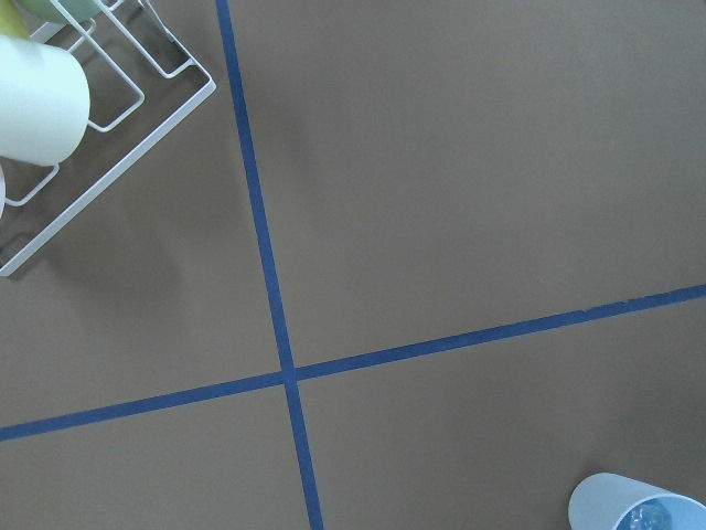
pixel x=295, y=210 camera depth: 408 mm.
pixel x=394, y=116 z distance from camera: 415 mm.
pixel x=295, y=210–pixel x=413, y=293 distance: 114 mm.
